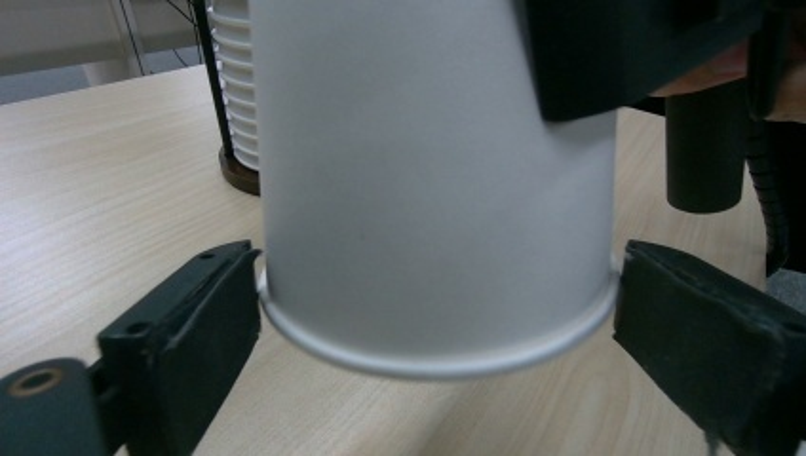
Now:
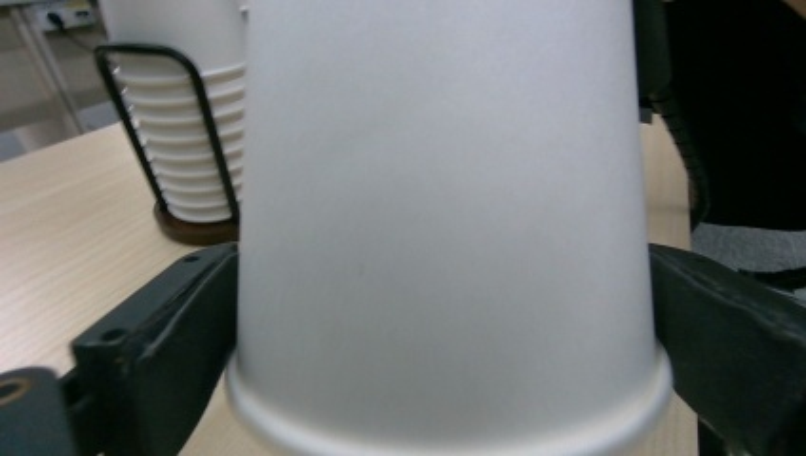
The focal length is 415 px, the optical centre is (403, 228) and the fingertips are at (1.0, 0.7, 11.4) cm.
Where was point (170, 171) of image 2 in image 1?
[242, 117]
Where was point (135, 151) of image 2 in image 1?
[213, 93]
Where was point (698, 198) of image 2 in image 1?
[774, 244]
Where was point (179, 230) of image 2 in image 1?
[242, 177]
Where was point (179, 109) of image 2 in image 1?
[249, 55]
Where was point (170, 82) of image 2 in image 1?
[247, 26]
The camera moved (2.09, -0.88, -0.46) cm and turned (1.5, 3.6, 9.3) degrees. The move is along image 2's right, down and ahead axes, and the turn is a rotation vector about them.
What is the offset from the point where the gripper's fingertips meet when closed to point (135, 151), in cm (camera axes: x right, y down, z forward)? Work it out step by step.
Same point in image 1: (213, 93)
Lens distortion: small
Without the rotation = (213, 93) rotated by (-1.5, -3.6, -9.3) degrees = (163, 136)
Disparity in x = 163 − 135 = 28 px
Pixels from centre = 163 − 403 = -240 px
Depth = (focal length × move right − pixels from centre × move ahead) / disparity = (415 × 2.09 − (-240) × (-0.46)) / 28 = (867.35 − 110.4) / 28 = 756.95 / 28 = 27.0 cm
Right of the camera ≈ -17.6 cm
Down from the camera ≈ -5.1 cm
From the fingertips = (right, down, depth) − fingertips = (-17.6, -5.1, 27.0) − (1.0, 0.7, 11.4) = (-18.6, -5.8, 15.6) cm
Would the fingertips close on that exact spot? no
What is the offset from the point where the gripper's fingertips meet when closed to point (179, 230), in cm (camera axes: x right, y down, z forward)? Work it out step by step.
Same point in image 1: (242, 177)
Lens distortion: small
Without the rotation = (242, 177) rotated by (-1.5, -3.6, -9.3) degrees = (206, 216)
Disparity in x = 206 − 179 = 27 px
Pixels from centre = 206 − 403 = -197 px
Depth = (focal length × move right − pixels from centre × move ahead) / disparity = (415 × 2.09 − (-197) × (-0.46)) / 27 = (867.35 − 90.62) / 27 = 776.73 / 27 = 28.8 cm
Right of the camera = (x − centre x) × depth / focal length = (179 − 403) × 28.8 / 415 = -15.5 cm
Down from the camera = (y − centre y) × depth / focal length = (230 − 228) × 28.8 / 415 = 0.1 cm
From the fingertips = (right, down, depth) − fingertips = (-15.5, 0.1, 28.8) − (1.0, 0.7, 11.4) = (-16.5, -0.6, 17.4) cm
Would the fingertips close on that exact spot? no
